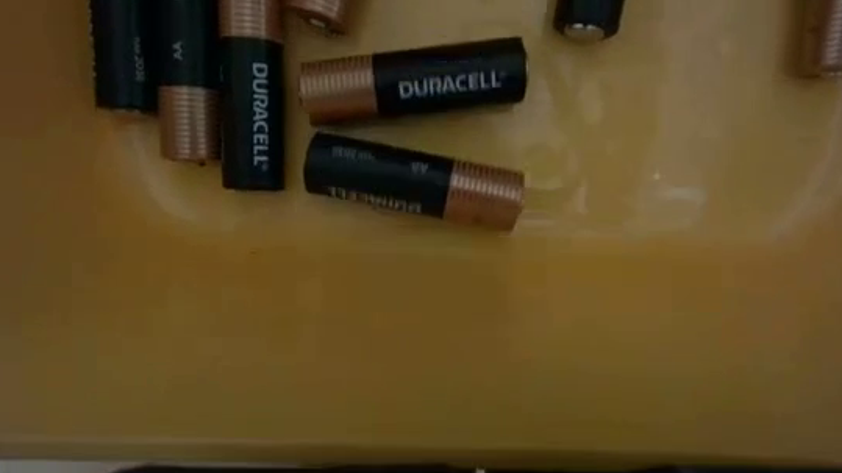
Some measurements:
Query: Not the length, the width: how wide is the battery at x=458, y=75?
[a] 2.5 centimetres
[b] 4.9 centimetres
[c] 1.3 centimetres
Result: c
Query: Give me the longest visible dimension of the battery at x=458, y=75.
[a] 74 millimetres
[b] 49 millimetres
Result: b
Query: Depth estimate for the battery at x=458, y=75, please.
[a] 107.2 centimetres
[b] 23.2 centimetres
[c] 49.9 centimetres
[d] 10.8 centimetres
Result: d
